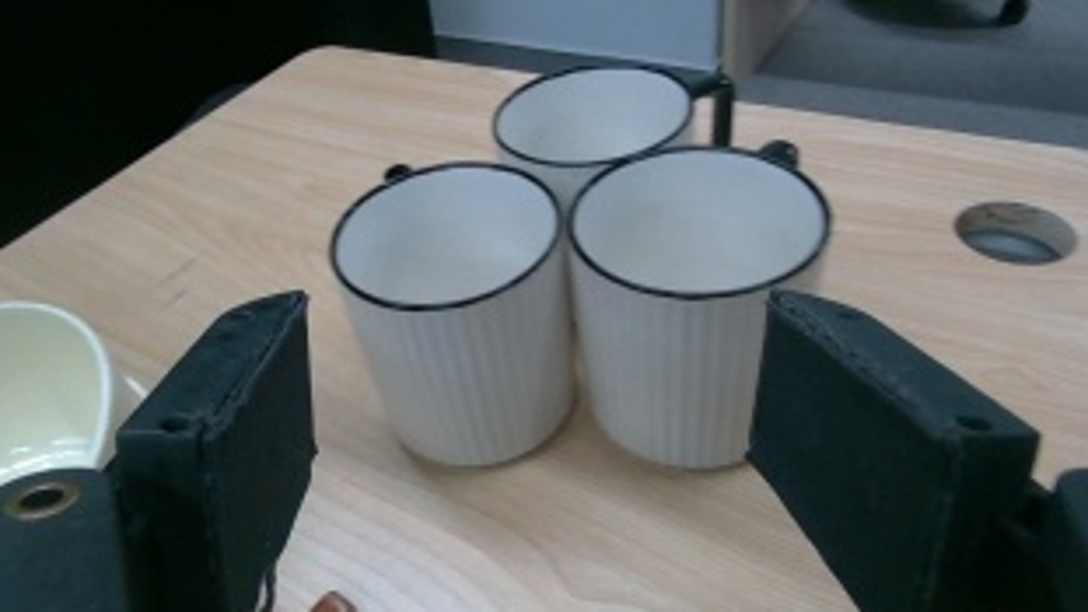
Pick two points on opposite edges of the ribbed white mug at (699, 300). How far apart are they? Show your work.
Real size ~ 12.1 cm
Edge pixels: (699, 148), (699, 466)
Size in pixels = 466 - 148 = 318 px
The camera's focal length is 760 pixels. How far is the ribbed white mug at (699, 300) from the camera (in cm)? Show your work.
Depth = focal length * real size / size in pixels = 760 * 12.1 / 318 = 28.9 cm
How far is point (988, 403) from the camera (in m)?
0.07
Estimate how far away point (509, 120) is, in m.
0.34
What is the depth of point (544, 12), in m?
1.73
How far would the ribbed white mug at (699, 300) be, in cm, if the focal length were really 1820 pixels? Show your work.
Depth = focal length * real size / size in pixels = 1820 * 12.1 / 318 = 69.3 cm
